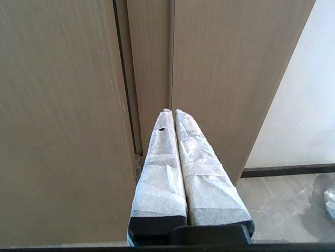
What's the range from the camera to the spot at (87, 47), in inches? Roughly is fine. About 10 inches.
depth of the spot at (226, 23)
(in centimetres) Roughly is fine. About 30 centimetres.
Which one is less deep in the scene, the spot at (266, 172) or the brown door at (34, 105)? Going with the brown door at (34, 105).
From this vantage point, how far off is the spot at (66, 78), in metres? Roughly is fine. Somewhere near 0.28 metres.
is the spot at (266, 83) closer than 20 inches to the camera yes
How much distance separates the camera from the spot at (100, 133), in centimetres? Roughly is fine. The spot at (100, 133) sits about 35 centimetres away.
